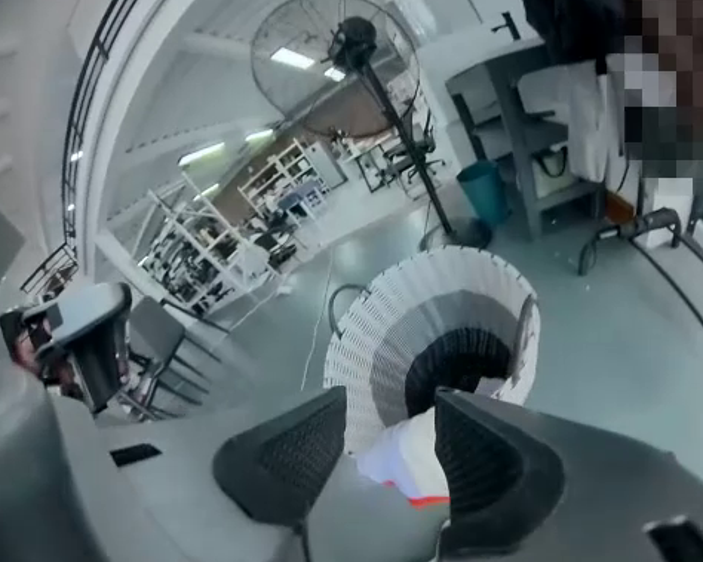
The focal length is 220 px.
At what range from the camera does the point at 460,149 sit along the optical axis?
119.7cm

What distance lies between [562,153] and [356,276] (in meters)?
1.248

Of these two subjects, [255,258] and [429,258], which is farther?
[255,258]

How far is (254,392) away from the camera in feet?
4.035

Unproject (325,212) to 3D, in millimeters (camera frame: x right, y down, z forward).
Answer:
(-579, -1456, 4738)

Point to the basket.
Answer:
(429, 309)

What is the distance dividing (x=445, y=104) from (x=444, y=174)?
1.786 metres

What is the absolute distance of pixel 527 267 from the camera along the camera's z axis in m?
0.705

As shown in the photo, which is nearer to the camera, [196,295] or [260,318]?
[260,318]

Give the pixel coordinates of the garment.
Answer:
(408, 463)

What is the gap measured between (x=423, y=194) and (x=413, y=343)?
2378mm

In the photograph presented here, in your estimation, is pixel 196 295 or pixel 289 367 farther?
pixel 196 295

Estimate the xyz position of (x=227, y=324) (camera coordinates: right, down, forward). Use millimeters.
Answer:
(-1426, 485, 2461)

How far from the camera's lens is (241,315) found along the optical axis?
2.365m

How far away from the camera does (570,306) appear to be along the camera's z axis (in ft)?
1.674

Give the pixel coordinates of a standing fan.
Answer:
[347, 46]

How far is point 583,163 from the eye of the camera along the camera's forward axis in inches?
12.93

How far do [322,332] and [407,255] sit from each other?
649 millimetres

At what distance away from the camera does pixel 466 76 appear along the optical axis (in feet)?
1.933

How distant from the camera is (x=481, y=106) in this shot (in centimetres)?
97.9
